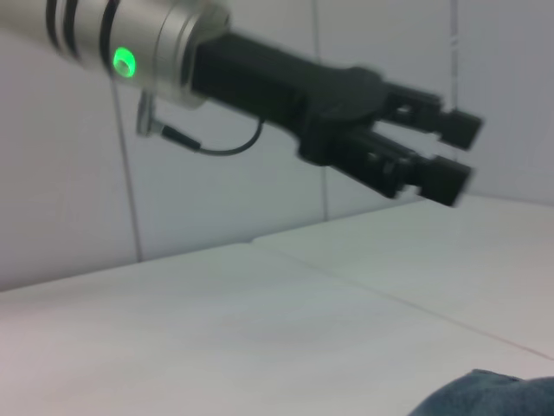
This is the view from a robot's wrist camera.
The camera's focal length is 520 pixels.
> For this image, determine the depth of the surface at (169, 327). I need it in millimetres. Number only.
598
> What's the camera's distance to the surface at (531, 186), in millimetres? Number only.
1114
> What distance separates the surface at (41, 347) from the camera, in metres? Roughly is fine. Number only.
0.57
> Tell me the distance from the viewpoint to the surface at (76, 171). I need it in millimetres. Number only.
773
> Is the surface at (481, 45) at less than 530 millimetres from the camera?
no
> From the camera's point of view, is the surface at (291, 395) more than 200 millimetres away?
yes
